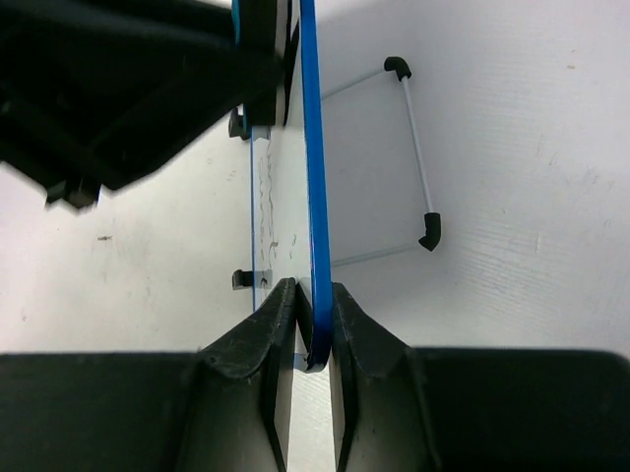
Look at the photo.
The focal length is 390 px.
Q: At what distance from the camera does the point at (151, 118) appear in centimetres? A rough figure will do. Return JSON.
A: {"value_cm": 15}
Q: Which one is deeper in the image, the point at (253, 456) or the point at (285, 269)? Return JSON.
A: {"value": "point at (285, 269)"}
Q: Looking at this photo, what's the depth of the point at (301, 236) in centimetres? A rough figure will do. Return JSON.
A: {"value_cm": 14}
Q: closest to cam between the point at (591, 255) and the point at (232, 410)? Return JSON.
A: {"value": "point at (232, 410)"}
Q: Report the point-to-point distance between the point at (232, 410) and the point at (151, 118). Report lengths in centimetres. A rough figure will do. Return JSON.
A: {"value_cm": 13}
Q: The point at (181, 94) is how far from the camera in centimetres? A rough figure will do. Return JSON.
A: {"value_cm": 15}
